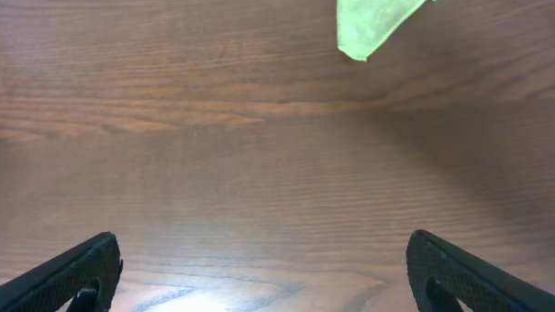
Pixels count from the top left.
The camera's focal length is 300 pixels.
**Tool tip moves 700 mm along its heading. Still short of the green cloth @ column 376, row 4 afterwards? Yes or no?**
No

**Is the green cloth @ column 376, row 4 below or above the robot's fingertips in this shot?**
Above

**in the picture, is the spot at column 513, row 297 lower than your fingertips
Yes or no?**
Yes

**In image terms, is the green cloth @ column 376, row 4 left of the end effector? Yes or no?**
No

